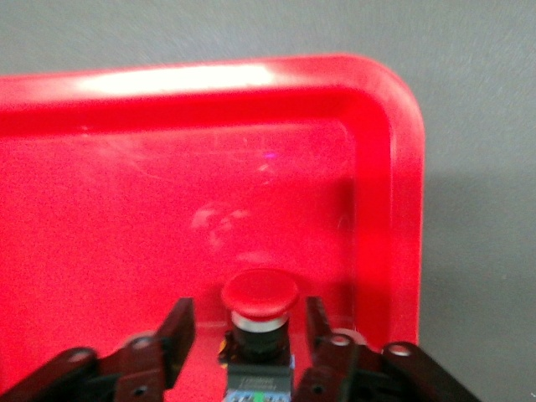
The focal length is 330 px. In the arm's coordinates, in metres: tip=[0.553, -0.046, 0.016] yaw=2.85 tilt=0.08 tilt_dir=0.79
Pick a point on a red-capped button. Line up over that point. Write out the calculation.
Red-capped button: at (260, 294)
Going straight down, the gripper lands at: (250, 327)
Offset right in the image ~ 0.006 m
Offset up in the image ~ 0.021 m
Image right, in the arm's axes = (cos(yaw), sin(yaw)) = (cos(2.85), sin(2.85)) = (-0.958, 0.287)
Image up, in the arm's axes = (-sin(yaw), cos(yaw)) = (-0.287, -0.958)
Move = offset right * image right + offset up * image up = 0.006 * (-0.958, 0.287) + 0.021 * (-0.287, -0.958) = (-0.012, -0.018) m
Target = tip + move = (0.553, -0.046) + (-0.012, -0.018) = (0.541, -0.064) m
Length of the move = sqrt((-0.012)**2 + (-0.018)**2) = 0.022 m
Lined up before moving (within 0.02 m)? 0.022 >= 0.02, so no
